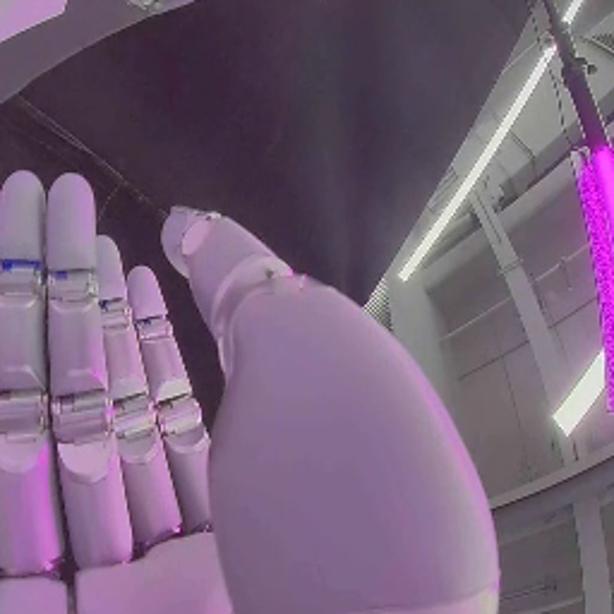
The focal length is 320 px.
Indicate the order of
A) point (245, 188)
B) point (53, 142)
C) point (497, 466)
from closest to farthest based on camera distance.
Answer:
point (53, 142) → point (245, 188) → point (497, 466)

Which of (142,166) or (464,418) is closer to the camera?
(142,166)

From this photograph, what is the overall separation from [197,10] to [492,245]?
2424mm

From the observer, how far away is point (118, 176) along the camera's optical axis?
846 millimetres

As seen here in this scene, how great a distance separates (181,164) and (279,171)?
310 mm

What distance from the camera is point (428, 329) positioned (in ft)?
9.31

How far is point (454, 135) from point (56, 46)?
1218mm

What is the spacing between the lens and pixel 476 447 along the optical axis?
2.48 metres

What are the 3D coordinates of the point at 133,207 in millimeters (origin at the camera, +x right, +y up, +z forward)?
(-516, 253, 873)

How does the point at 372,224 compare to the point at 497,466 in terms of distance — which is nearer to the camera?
the point at 372,224

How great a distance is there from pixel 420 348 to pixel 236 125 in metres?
2.09

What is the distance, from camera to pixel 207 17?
2.247 ft

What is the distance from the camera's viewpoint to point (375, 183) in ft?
3.75

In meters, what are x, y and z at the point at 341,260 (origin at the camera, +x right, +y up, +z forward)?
(0.141, 0.149, 1.308)

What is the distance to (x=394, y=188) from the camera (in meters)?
1.17

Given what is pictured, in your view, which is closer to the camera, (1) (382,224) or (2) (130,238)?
(2) (130,238)

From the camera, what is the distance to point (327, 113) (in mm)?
942

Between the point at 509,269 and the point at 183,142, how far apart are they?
2.35m

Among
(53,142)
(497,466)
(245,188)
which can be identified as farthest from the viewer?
(497,466)

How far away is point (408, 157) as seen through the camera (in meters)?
1.11

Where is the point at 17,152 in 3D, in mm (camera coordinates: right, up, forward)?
(-730, 351, 589)

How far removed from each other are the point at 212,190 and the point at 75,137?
445 mm

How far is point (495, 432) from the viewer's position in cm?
240.9
